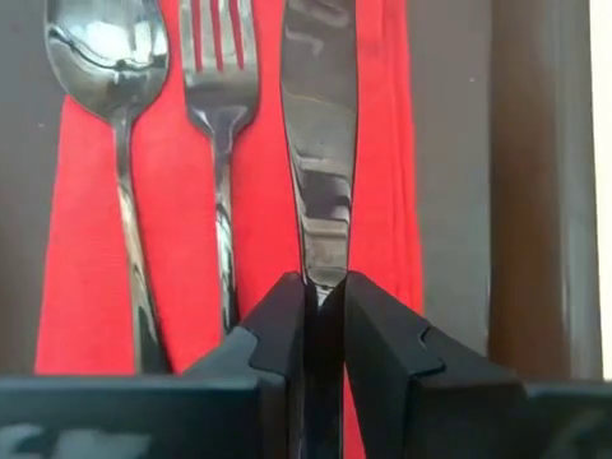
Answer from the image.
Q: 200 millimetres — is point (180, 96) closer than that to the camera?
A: Yes.
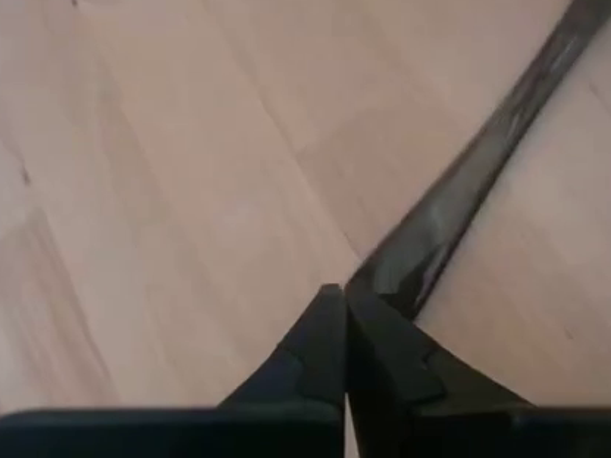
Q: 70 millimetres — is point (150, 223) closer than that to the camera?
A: No.
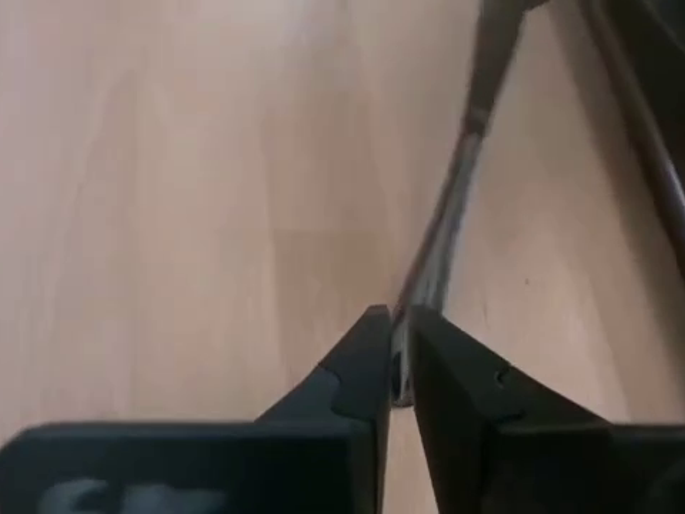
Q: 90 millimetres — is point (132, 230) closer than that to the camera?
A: No.
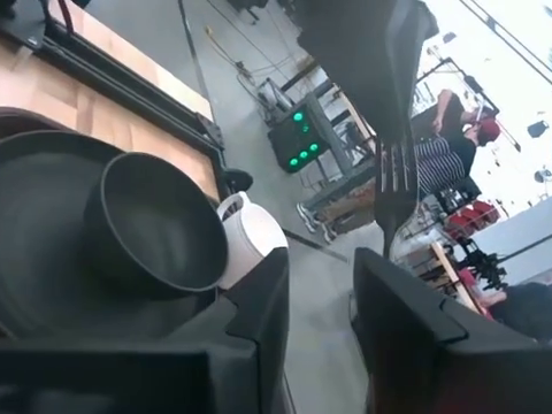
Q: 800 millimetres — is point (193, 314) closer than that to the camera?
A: Yes.
